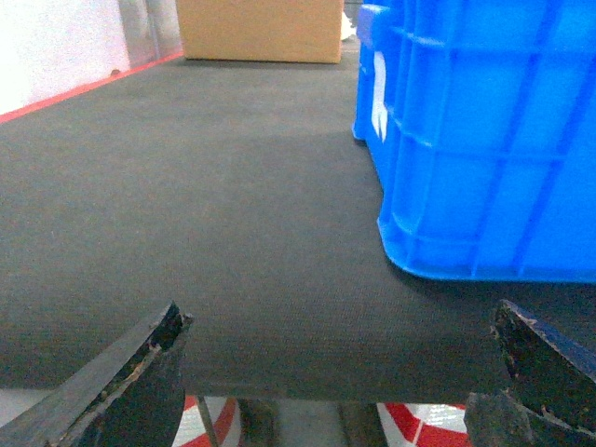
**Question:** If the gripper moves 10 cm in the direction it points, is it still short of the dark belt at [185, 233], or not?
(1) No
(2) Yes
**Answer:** (2) Yes

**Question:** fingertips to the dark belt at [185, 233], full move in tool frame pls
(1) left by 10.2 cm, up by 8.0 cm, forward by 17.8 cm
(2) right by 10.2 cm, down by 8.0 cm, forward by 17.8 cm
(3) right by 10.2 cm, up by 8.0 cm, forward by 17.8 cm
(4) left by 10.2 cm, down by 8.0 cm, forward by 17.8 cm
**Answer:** (4) left by 10.2 cm, down by 8.0 cm, forward by 17.8 cm

